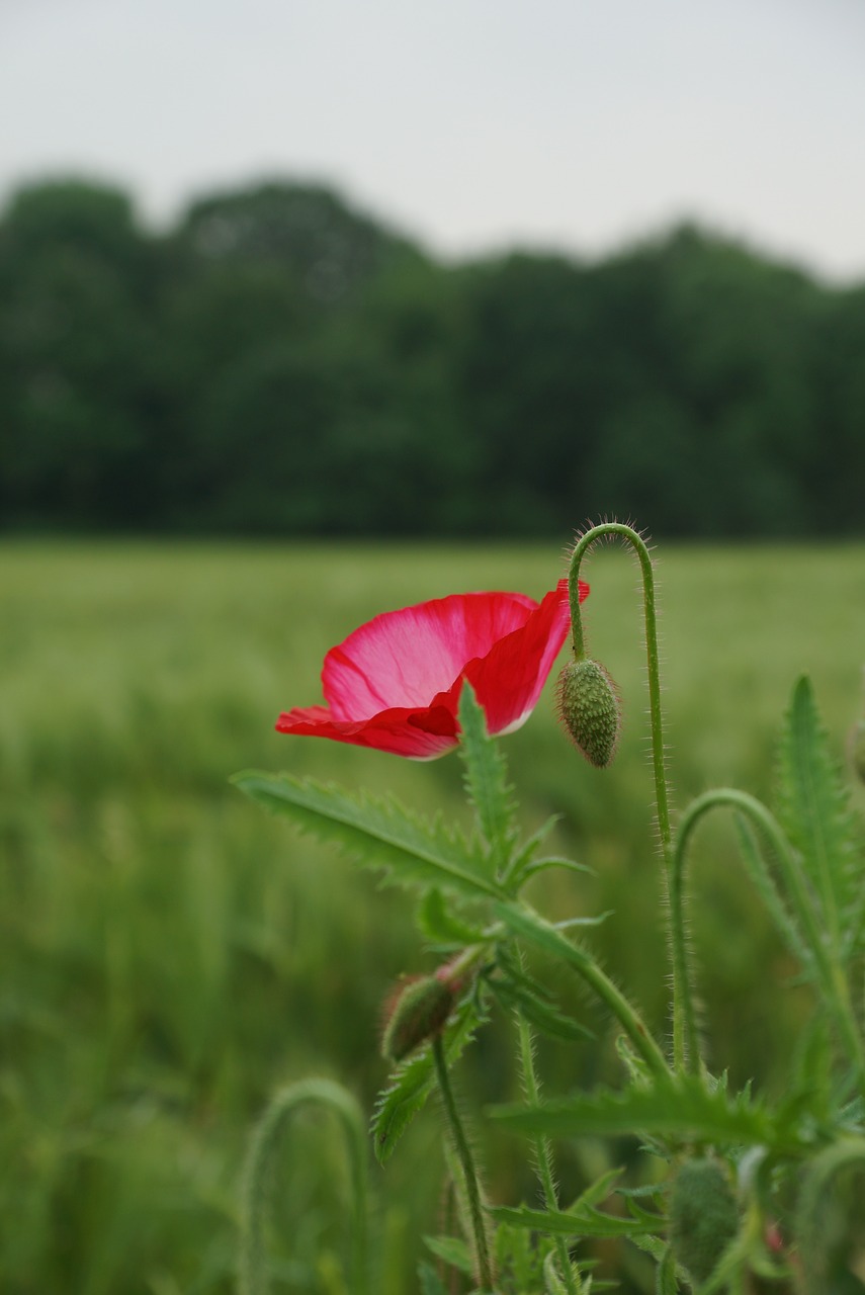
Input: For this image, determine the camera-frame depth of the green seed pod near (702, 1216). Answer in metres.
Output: It's 0.281 m away.
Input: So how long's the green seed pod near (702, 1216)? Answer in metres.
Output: I'd put the green seed pod near (702, 1216) at 0.019 m.
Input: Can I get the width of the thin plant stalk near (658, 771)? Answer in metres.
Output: 0.002 m wide.
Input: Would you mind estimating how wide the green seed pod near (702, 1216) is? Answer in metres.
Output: 0.010 m
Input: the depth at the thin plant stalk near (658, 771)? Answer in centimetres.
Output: The camera is 34.0 cm from the thin plant stalk near (658, 771).
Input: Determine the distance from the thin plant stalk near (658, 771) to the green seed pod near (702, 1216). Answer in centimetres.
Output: Roughly 8.6 cm.
